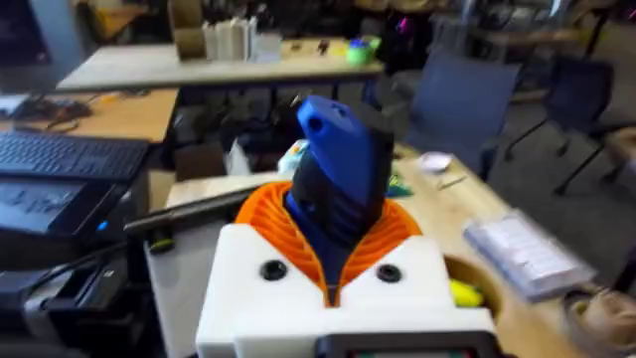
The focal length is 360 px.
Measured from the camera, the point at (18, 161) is 3ft away.
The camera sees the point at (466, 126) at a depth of 6ft.
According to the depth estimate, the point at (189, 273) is 1ft from the camera.
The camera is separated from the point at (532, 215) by 8ft.
